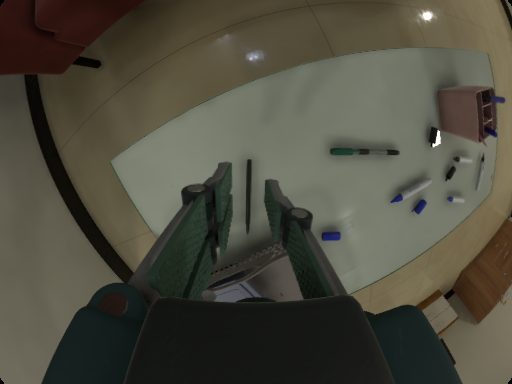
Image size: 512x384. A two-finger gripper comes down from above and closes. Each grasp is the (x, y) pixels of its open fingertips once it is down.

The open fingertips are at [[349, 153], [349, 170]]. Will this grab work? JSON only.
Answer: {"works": false, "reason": "finger_hits_object"}

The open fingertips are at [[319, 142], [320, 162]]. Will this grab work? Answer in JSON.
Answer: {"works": false, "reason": "misses"}

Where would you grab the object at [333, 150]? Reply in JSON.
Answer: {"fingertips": [[364, 160], [366, 141]]}

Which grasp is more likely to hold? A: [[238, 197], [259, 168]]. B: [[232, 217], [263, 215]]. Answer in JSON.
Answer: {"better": "B", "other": "slips"}

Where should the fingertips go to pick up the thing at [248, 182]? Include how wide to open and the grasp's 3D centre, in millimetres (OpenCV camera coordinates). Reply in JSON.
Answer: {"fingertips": [[239, 197], [257, 197]], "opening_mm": 29, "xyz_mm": [-12, 9, 295]}

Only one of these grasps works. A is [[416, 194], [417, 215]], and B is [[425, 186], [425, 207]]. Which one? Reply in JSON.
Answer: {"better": "A", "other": "misses"}

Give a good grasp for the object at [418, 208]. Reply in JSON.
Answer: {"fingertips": [[409, 215], [424, 194]]}

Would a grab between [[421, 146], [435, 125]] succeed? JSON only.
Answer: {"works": false, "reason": "blocked"}

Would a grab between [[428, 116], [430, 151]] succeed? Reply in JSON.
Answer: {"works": true}

